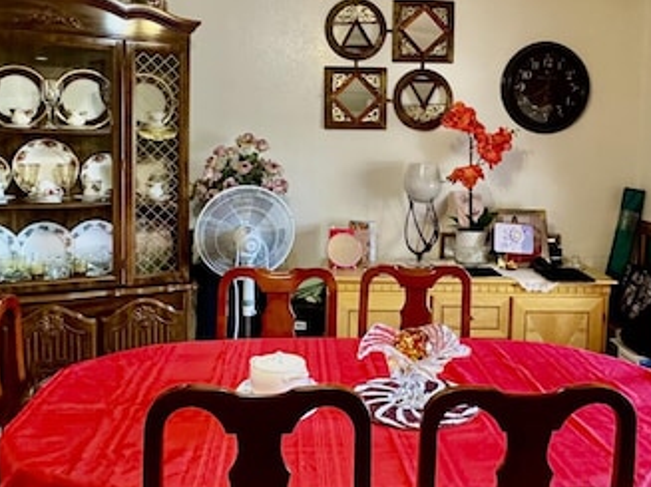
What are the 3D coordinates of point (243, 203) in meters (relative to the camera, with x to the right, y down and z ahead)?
(-0.35, -0.18, 2.95)

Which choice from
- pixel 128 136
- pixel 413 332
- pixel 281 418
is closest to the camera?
pixel 281 418

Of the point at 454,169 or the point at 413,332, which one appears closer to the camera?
the point at 413,332

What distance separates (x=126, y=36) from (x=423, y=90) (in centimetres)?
144

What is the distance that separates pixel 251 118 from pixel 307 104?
0.94 ft

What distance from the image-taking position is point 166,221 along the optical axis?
305 centimetres

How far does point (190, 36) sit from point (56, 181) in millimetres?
843

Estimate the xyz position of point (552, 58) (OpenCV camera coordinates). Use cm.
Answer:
(118, -97, 336)

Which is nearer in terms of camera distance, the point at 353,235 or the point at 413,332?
the point at 413,332

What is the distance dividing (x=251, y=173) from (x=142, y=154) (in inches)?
19.0

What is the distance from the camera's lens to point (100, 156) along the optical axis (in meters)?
2.97

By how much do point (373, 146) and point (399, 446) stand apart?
2.14 m

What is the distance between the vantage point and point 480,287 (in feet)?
10.1

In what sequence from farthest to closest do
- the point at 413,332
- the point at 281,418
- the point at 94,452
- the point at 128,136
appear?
the point at 128,136
the point at 413,332
the point at 94,452
the point at 281,418

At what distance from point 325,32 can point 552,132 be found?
129cm

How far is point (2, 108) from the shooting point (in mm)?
2833

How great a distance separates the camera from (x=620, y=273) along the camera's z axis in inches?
132

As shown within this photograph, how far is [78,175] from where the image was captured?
2.99 m

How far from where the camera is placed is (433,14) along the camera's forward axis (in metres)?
3.32

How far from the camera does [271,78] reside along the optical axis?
336cm

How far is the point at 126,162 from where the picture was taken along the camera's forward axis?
2896mm

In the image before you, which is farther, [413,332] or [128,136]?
[128,136]

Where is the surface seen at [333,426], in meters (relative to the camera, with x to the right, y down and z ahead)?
(0.02, 0.42, 1.61)
